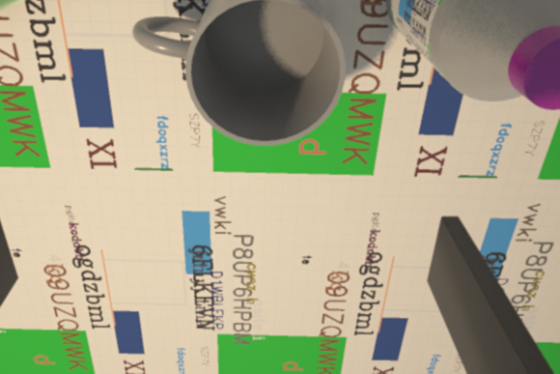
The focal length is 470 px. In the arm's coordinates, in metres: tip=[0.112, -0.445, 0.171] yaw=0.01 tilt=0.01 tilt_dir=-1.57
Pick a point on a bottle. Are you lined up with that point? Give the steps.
Bottle: at (481, 22)
Going straight down, the gripper lands at: (245, 22)
Error right in the image ≈ 0.104 m
Error up in the image ≈ 0.028 m
Image right, in the arm's axes = (cos(yaw), sin(yaw)) = (cos(0.01), sin(0.01)) = (1.000, 0.010)
Image up, in the arm's axes = (-sin(yaw), cos(yaw)) = (-0.010, 1.000)
Move = error right × image right + error up × image up = 0.104 × (1.000, 0.010) + 0.028 × (-0.010, 1.000) = (0.104, 0.029) m
Goal = tip + move = (0.112, -0.445) + (0.104, 0.029) = (0.216, -0.416) m
Length of the move = √(0.104² + 0.029²) = 0.108 m
Lined up (within 0.02 m)? 0.108 ≥ 0.02, so no
